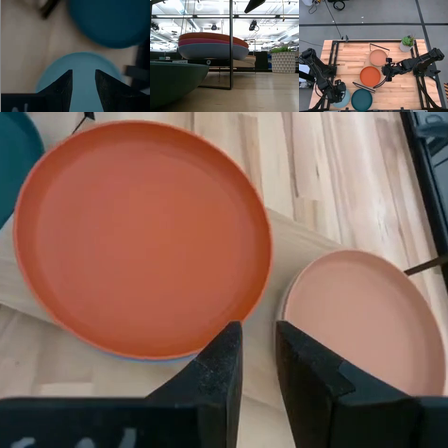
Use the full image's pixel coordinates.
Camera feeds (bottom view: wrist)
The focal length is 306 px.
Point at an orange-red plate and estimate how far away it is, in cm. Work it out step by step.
Pixel: (141, 231)
Endpoints: (45, 310), (238, 167)
Apparent size = √((238 − 45)² + (310 − 167)²) = 240 px
True size ≈ 19.7 cm
Depth = focal length × true size / apparent size = 306 × 19.7 / 240 = 25.1 cm
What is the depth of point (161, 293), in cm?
25.7
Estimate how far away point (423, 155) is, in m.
0.517
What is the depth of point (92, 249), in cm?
24.5
